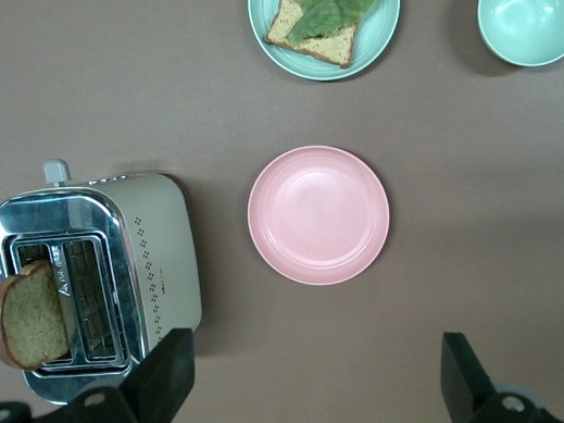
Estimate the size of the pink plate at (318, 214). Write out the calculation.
Physical size ≈ 20.0 cm
Opposite edges: (248, 215), (389, 215)
Apparent size = 389 − 248 = 141 px
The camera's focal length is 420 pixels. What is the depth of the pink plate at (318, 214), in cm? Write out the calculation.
Distance = focal length × physical size / apparent size = 420 × 20.0 / 141 = 59.6 cm
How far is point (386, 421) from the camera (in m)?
0.65
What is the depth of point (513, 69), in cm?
56.3
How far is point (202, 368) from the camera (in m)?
0.65
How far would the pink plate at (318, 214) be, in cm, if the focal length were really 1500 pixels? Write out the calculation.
Distance = focal length × physical size / apparent size = 1500 × 20.0 / 141 = 212.8 cm
